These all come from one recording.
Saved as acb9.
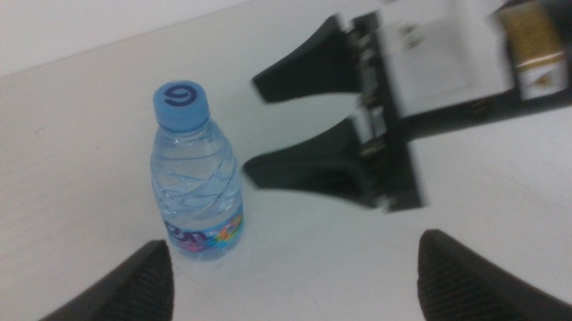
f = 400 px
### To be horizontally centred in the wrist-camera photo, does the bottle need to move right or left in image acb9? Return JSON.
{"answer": "right"}

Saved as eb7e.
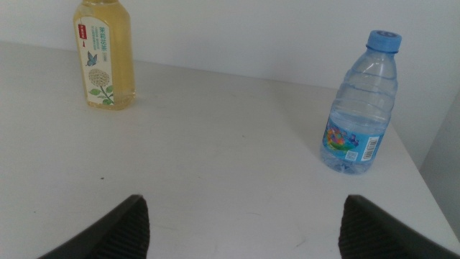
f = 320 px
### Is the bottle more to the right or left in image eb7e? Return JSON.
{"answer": "right"}

